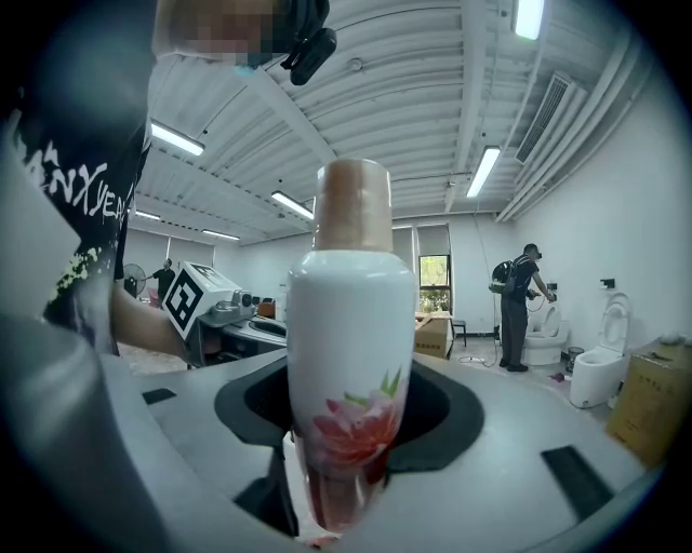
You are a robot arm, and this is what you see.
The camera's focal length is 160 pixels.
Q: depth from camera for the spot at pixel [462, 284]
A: It's 3.16 meters away.
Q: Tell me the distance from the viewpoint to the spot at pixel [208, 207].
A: Roughly 3.31 meters from the viewpoint.
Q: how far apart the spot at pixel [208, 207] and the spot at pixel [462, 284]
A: 6.40 meters
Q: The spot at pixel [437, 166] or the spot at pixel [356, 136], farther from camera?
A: Farther: the spot at pixel [437, 166]
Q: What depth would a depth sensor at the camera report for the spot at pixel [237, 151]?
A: 1.75 meters from the camera.
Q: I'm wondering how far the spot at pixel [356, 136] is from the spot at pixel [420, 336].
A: Around 2.87 meters.
